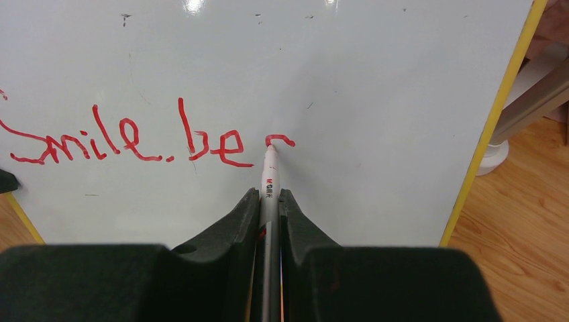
Need the closer of the spot at (x=427, y=242) and the spot at (x=490, y=265) to the camera.
the spot at (x=427, y=242)
how about the spot at (x=27, y=219), is it farther than 0.1m from the camera
yes
At what distance from the camera does the spot at (x=58, y=233) appear?
about 0.245m
Say the depth of the spot at (x=17, y=146).
about 0.201m
The spot at (x=260, y=141) — depth?
about 0.188m
Camera-to-spot at (x=35, y=33) range?
about 0.160m
